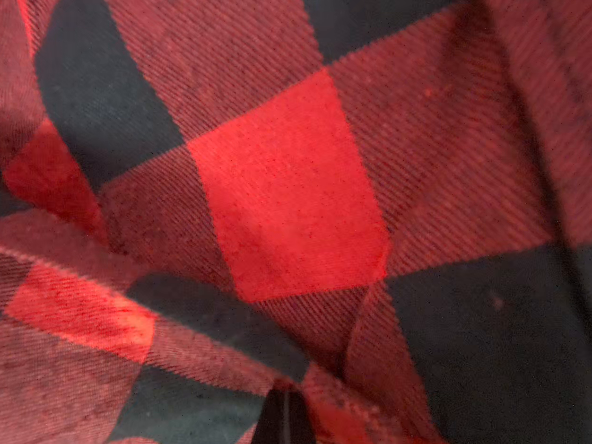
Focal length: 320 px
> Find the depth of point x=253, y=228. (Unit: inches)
approximately 3.3 in
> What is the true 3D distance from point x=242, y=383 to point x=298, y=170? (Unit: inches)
approximately 2.3 in
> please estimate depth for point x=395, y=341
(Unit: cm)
approximately 7.6 cm
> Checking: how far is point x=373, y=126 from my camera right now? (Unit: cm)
approximately 6.9 cm
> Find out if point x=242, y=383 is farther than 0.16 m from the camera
no
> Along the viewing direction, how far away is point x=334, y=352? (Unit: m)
approximately 0.085 m
